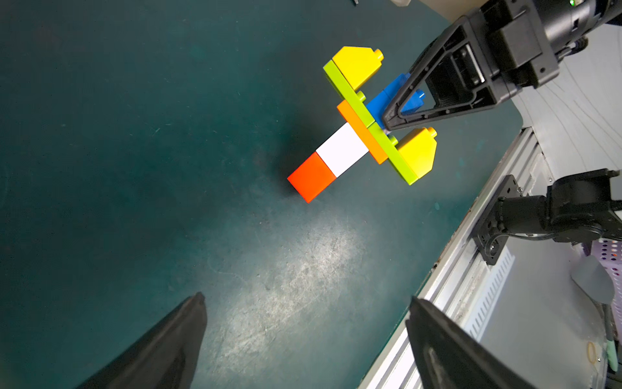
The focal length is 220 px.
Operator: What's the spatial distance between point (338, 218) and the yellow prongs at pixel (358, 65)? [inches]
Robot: about 6.0 inches
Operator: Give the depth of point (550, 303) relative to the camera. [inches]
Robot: about 18.1 inches
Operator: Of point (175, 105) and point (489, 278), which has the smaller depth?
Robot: point (175, 105)
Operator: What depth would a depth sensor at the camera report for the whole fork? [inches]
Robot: about 7.9 inches
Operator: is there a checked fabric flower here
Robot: no
